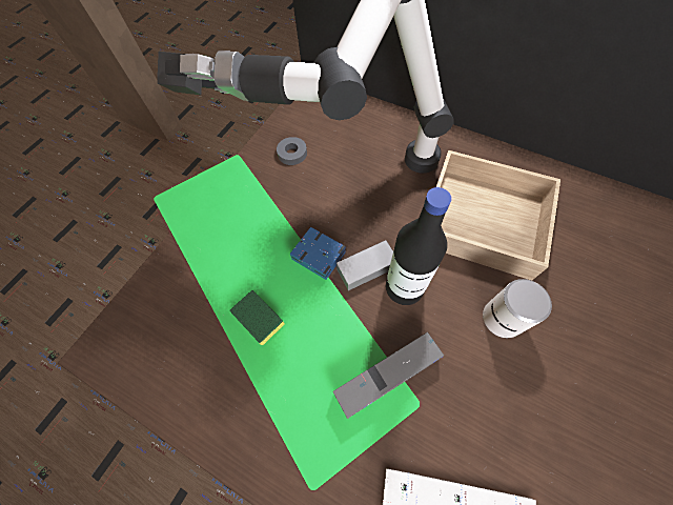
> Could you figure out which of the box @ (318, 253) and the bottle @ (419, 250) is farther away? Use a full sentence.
Comparing how far the box @ (318, 253) and the bottle @ (419, 250) are from the camera, the farther is the box.
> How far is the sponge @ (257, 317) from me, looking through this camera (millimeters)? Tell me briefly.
The depth of the sponge @ (257, 317) is 650 millimeters.
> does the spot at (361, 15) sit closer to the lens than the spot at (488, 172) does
yes
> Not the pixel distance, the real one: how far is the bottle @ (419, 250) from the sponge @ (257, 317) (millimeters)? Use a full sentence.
The real-world distance between the bottle @ (419, 250) and the sponge @ (257, 317) is approximately 329 millimeters.
